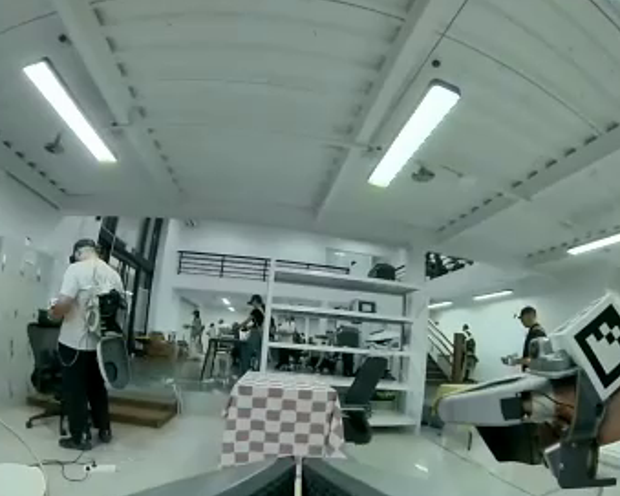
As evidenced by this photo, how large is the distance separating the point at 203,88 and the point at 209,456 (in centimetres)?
308.7

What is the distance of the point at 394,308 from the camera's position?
13.950 feet

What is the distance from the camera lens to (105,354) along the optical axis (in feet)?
5.624

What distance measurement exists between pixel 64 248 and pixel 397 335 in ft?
17.196

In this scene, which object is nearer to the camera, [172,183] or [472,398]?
[472,398]

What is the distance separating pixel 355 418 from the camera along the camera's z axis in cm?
168.8

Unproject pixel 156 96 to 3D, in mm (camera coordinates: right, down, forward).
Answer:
(-1274, -1376, 2190)

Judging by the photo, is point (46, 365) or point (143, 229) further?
point (143, 229)

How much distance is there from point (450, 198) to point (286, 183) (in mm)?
2126

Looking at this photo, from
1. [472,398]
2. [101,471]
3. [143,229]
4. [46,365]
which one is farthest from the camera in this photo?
[143,229]

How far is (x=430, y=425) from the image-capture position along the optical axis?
319.0 cm

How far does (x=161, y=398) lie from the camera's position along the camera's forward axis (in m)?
2.849

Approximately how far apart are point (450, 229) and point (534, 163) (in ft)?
5.885

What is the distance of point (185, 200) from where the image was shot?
3920 mm

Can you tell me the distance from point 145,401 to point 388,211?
4.134 m

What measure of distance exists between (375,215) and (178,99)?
294.6 centimetres

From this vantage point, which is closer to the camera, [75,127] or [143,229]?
[75,127]

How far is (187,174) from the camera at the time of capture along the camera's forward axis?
3.406m

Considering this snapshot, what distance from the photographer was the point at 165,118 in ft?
8.038

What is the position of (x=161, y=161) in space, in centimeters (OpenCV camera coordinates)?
(-167.2, -106.2, 304.3)

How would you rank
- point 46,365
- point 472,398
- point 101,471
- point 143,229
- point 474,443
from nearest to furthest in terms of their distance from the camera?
point 472,398
point 101,471
point 46,365
point 474,443
point 143,229

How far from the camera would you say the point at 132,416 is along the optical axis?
225.3 cm

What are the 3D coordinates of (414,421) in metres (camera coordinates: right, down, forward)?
(1.386, 2.147, 2.947)
